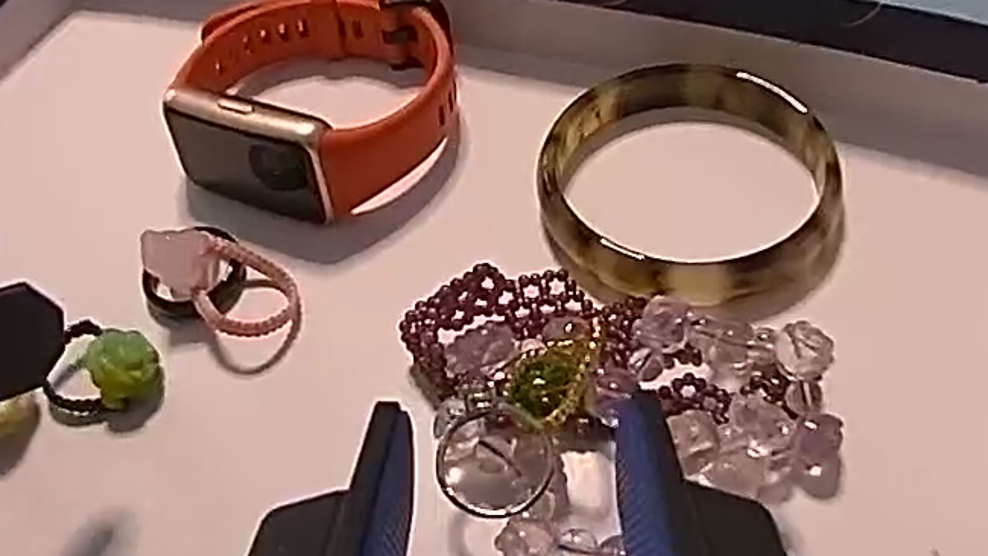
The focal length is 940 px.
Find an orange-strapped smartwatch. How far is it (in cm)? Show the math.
Position in the image: (256, 152)
Edge pixels: (164, 104), (456, 104)
Size in the image = 456 − 164 = 292 px
Actual size ≈ 6.4 cm
Depth = focal length × actual size / size in the image = 940 × 6.4 / 292 = 20.6 cm
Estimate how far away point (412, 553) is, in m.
0.144
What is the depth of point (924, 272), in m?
0.171
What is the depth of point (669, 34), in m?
0.205
